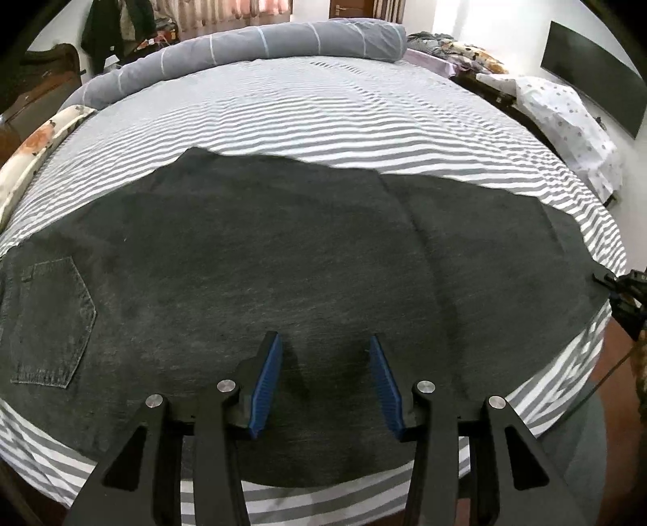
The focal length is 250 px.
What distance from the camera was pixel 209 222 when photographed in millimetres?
171

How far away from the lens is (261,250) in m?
0.162

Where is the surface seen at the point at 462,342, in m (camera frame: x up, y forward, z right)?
(-0.044, 0.136, 0.088)

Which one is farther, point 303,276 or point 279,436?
point 303,276

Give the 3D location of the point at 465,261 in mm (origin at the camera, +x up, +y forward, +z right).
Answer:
(9, 171, 110)

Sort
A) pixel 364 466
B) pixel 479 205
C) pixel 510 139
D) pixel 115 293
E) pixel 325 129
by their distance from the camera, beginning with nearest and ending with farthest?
pixel 364 466 < pixel 115 293 < pixel 479 205 < pixel 325 129 < pixel 510 139

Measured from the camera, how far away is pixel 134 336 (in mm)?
119

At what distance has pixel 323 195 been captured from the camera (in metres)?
0.196

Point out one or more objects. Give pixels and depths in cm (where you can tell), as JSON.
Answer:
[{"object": "stitched back pocket", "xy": [53, 320]}, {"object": "pants", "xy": [283, 251], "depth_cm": 16.4}, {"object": "rolled grey blanket", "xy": [251, 45]}]

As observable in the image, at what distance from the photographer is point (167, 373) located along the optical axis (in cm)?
11.3

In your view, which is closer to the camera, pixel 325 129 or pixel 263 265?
pixel 263 265

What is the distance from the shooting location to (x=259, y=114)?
0.928 ft

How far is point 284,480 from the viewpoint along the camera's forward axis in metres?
0.088

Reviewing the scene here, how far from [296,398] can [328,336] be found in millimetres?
39

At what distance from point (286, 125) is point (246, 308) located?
0.769 feet

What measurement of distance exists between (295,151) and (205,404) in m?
0.230

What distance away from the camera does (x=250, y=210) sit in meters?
0.181

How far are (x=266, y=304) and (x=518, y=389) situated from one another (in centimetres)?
18.2
